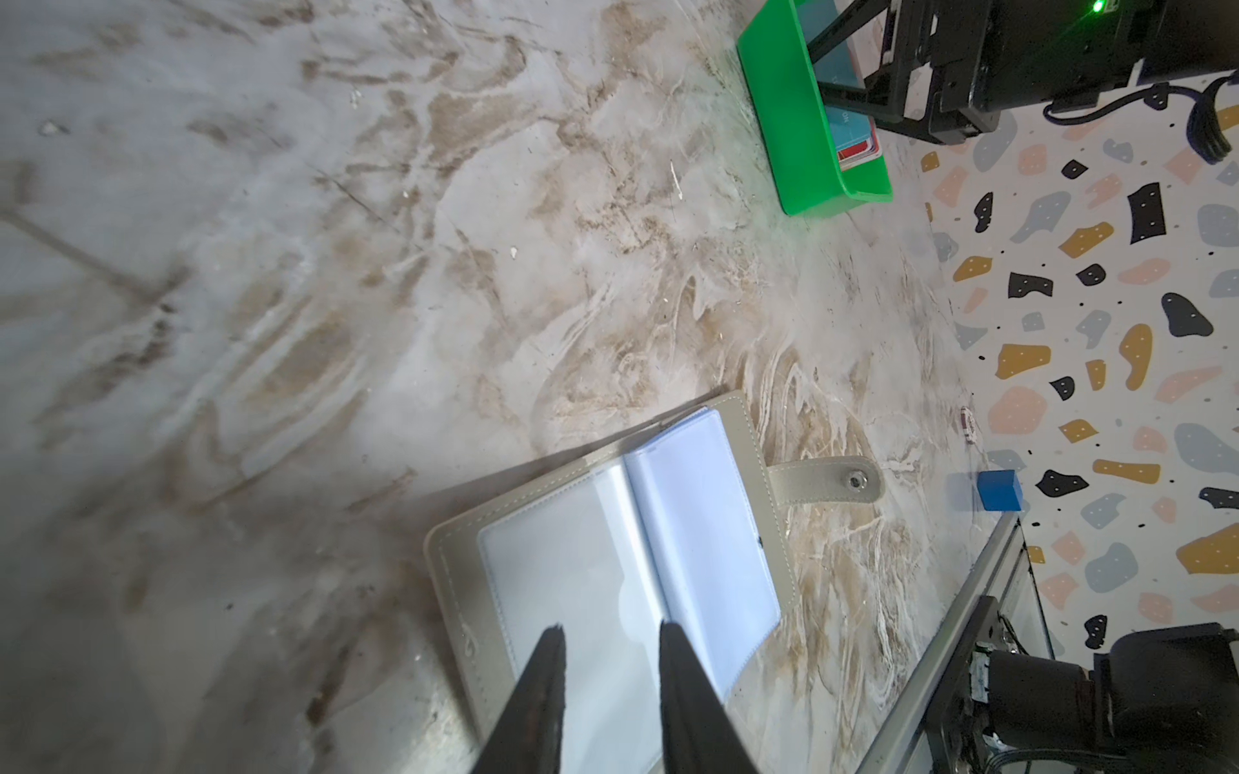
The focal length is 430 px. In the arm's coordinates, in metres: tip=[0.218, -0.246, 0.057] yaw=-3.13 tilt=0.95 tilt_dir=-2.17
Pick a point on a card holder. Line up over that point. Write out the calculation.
Card holder: at (569, 569)
Where the gripper would land: (521, 628)
Error right in the picture ≈ 0.014 m
Error up in the picture ≈ 0.014 m
Picture right, in the arm's axes = (cos(yaw), sin(yaw)) = (cos(-3.13), sin(-3.13)) = (-1.000, -0.012)
Picture up, in the arm's axes = (-sin(yaw), cos(yaw)) = (0.012, -1.000)
Move = error right · picture right + error up · picture up = 0.014 · (-1.000, -0.012) + 0.014 · (0.012, -1.000) = (-0.014, -0.014) m
Goal = tip + move = (0.218, -0.246) + (-0.014, -0.014) = (0.204, -0.260) m
Length of the move = √((-0.014)² + (-0.014)²) = 0.01980 m
Lined up to begin with (within 0.02 m)? 0.01980 < 0.02, so yes
